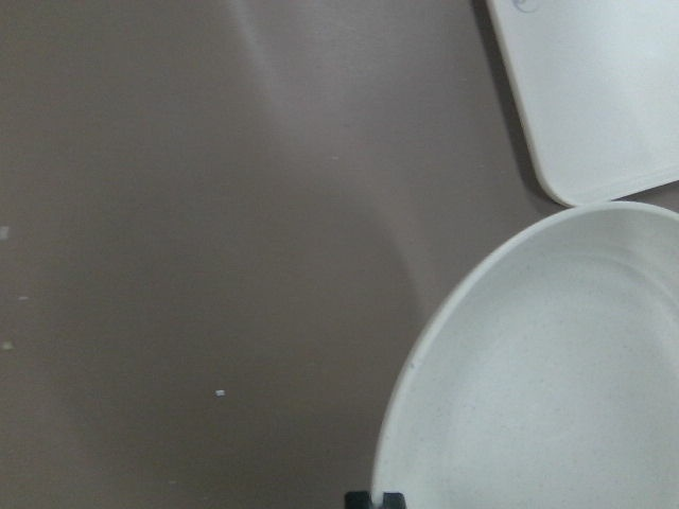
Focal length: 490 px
how much farther the spot at pixel x=540, y=205 is than the spot at pixel x=115, y=299	90 mm.
depth reading for the spot at pixel x=430, y=434	184 mm.
the spot at pixel x=637, y=196 z-depth	392 mm.
distance the spot at pixel x=525, y=308 to the spot at pixel x=540, y=205	194 mm.
viewer distance to the spot at pixel x=512, y=195	358 mm.
